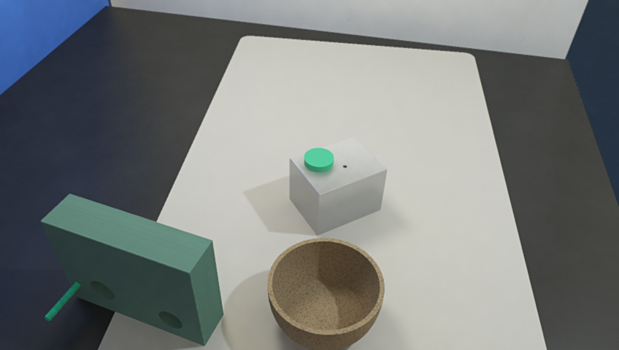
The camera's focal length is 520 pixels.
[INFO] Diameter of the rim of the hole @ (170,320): 0.025m
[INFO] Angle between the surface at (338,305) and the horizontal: 0 degrees
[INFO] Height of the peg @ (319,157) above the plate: 0.008m
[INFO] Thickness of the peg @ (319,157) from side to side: 0.034m
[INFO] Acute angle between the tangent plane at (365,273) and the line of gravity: 8 degrees
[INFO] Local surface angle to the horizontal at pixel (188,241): 0 degrees
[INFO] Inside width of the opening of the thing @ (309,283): 0.102m
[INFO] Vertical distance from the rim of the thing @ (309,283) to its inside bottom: 0.048m
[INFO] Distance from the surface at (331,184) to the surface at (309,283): 0.110m
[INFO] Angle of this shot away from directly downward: 48 degrees
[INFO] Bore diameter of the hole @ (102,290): 0.027m
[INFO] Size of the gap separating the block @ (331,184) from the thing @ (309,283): 0.048m
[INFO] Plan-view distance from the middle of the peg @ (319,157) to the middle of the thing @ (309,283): 0.156m
